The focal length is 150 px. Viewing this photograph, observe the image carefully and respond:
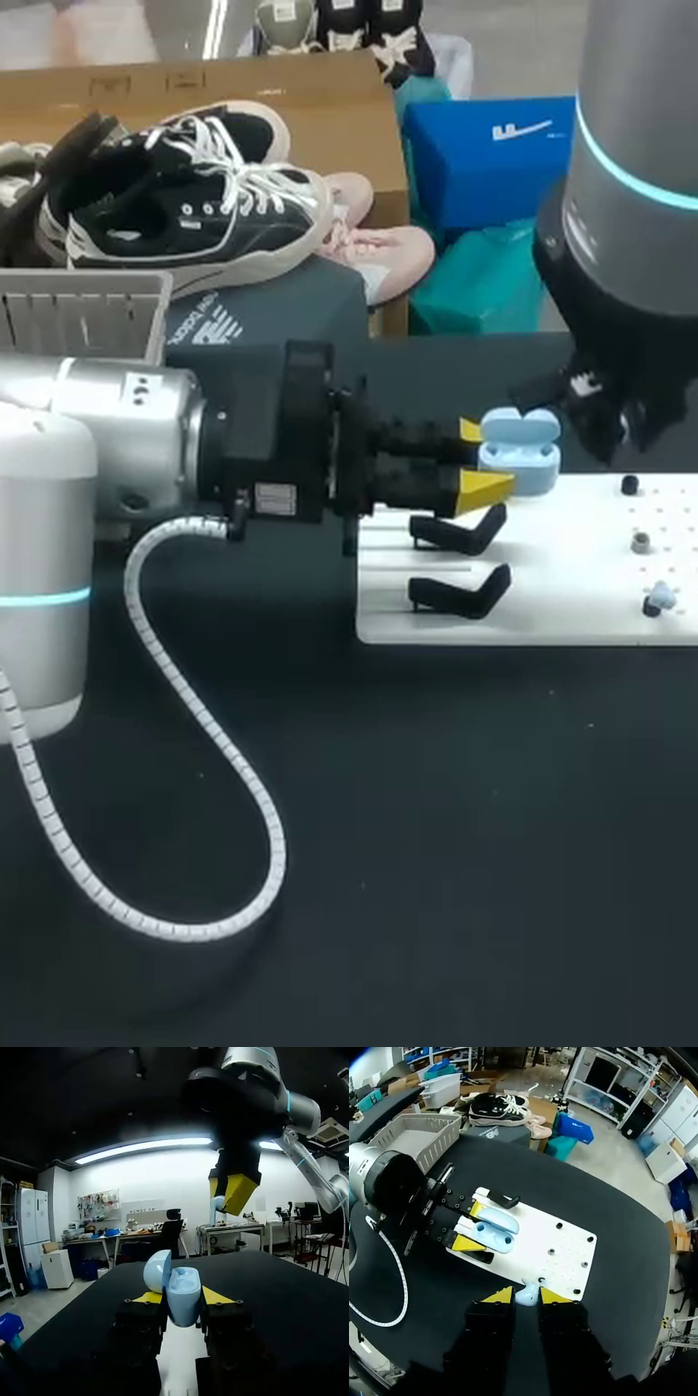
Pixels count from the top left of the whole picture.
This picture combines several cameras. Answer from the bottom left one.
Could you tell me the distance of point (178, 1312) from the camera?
0.08 metres

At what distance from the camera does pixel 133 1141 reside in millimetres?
2825

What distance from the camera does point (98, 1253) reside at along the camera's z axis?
119.38 inches

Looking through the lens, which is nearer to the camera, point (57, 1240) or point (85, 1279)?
point (85, 1279)

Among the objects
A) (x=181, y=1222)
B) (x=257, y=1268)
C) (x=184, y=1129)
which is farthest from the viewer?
(x=184, y=1129)

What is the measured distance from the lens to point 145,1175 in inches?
125.18

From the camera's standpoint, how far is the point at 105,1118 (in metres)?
2.47

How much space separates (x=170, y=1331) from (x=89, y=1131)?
3827 mm

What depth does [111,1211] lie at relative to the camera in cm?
316.0

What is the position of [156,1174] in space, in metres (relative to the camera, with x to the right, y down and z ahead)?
(-0.388, -1.003, 3.168)

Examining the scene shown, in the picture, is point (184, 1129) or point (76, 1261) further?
point (184, 1129)

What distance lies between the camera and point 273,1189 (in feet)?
9.73

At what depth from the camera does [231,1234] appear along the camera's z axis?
10.059 feet

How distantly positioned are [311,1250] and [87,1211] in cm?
516.7

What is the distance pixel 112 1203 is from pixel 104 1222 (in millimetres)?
459

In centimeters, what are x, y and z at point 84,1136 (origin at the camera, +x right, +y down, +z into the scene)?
(-209.5, -198.1, 268.8)

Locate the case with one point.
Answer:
[184, 1298]

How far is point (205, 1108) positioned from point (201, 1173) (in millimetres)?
3168
